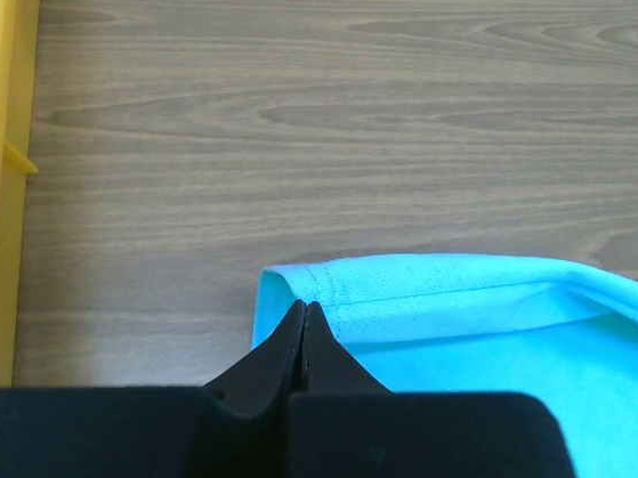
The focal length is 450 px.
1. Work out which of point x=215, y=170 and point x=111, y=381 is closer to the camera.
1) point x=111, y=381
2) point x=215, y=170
1)
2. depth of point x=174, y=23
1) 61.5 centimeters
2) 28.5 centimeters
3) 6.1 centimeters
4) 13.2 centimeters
2)
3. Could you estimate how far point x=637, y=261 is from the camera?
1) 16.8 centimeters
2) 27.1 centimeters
2)
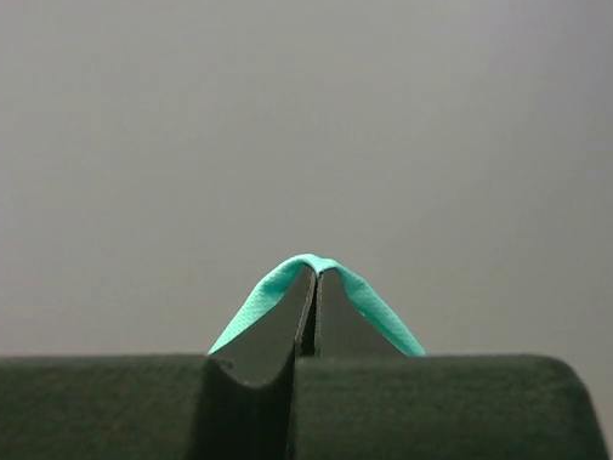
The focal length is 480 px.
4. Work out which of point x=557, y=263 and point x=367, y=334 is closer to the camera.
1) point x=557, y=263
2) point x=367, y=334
2)
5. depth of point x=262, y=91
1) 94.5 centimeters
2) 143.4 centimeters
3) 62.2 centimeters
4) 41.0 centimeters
3)
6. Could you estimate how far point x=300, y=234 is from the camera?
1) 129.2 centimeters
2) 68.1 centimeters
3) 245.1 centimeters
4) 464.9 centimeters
2)
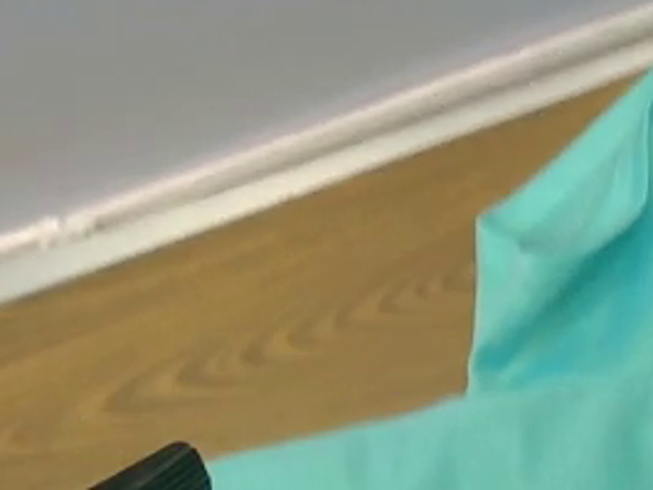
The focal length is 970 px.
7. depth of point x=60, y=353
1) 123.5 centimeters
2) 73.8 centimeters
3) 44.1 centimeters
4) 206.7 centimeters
3)
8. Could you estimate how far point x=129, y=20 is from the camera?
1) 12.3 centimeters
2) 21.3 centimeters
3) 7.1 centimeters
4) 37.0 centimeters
4)
